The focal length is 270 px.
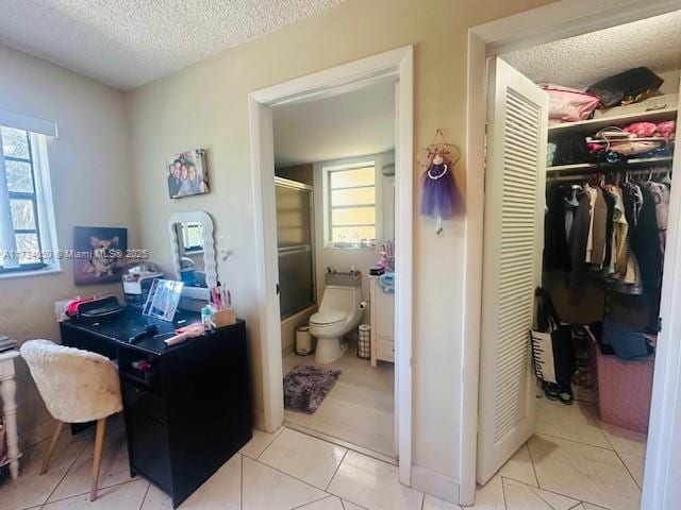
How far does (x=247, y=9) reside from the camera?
1299 millimetres

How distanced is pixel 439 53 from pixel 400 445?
1822 mm

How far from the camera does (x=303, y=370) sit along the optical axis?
2.51 metres

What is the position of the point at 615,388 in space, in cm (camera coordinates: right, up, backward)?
(174, -84, -170)

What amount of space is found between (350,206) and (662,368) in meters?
2.73

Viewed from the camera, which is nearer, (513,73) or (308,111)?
(513,73)

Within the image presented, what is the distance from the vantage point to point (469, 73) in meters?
1.08

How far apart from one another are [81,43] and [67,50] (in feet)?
0.50

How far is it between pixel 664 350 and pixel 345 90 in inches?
66.9

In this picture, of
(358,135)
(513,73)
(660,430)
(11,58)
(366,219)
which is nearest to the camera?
(660,430)

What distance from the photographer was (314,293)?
11.5 ft

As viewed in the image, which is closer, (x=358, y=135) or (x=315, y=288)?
(x=358, y=135)

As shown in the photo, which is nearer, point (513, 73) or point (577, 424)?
point (513, 73)

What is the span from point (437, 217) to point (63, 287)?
94.2 inches

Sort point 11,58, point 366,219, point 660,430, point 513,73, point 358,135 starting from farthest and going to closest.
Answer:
point 366,219 → point 358,135 → point 11,58 → point 513,73 → point 660,430

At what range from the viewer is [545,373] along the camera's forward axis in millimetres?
1511

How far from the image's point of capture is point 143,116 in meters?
1.99

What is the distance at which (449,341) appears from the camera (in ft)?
4.02

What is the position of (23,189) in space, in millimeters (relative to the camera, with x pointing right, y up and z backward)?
(-1968, 407, -1675)

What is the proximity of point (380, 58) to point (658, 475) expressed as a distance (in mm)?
1988

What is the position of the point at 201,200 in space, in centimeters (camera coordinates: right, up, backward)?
(-93, 37, -181)

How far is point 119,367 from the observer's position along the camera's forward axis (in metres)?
1.36

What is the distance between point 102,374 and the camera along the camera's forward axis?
4.37 ft
